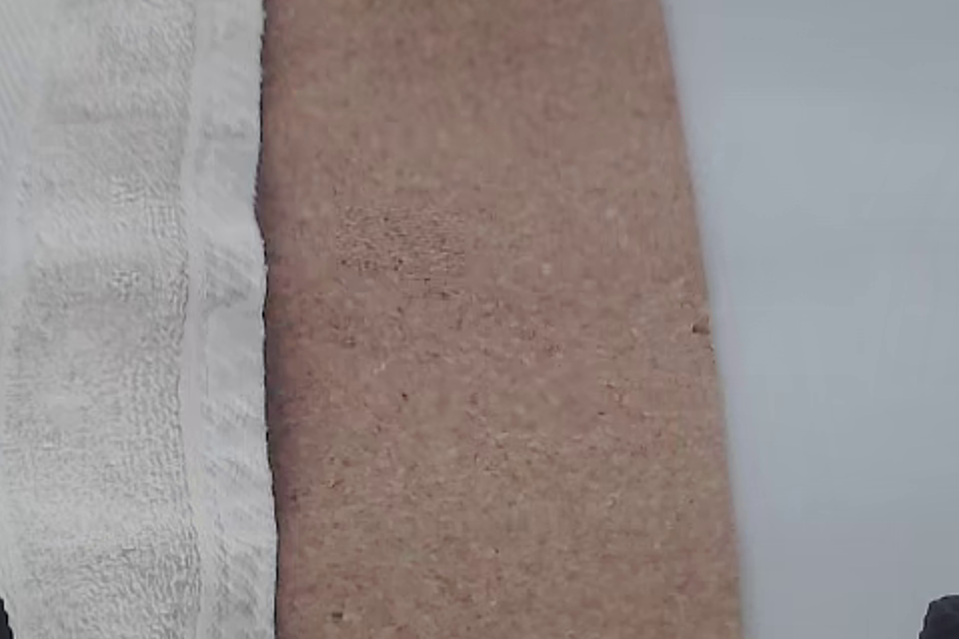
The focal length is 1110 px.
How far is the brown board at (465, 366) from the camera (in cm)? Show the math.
True size ≈ 9.7 cm
Endpoints: (269, 372), (713, 360)
Apparent size = √((713 − 269)² + (372 − 360)²) = 444 px
Depth = focal length × true size / apparent size = 1110 × 9.7 / 444 = 24.2 cm
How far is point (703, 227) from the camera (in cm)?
24.4
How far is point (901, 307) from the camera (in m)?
0.237
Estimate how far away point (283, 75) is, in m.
0.261
